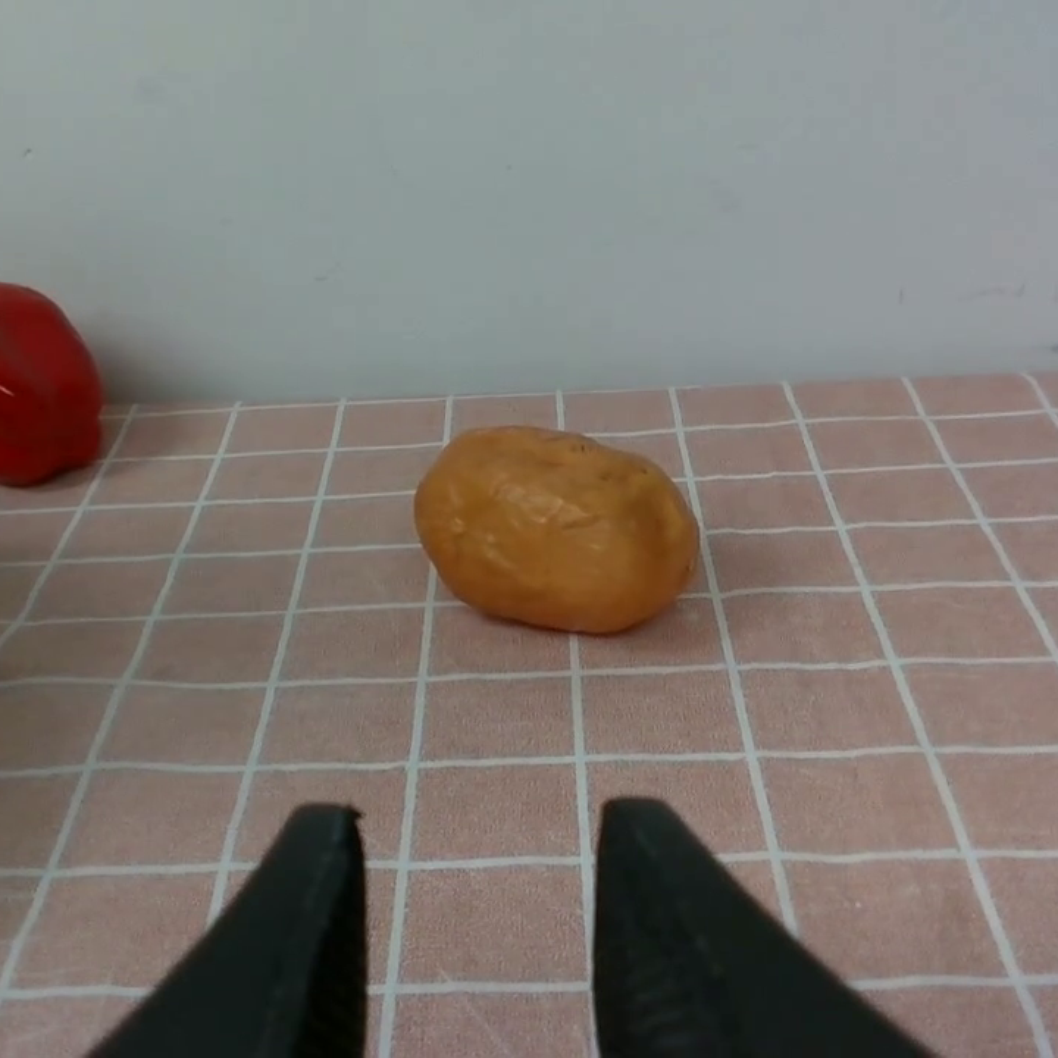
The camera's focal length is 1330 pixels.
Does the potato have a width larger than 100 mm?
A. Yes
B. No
B
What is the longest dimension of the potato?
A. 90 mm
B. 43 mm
A
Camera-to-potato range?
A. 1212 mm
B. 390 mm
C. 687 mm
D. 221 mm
B
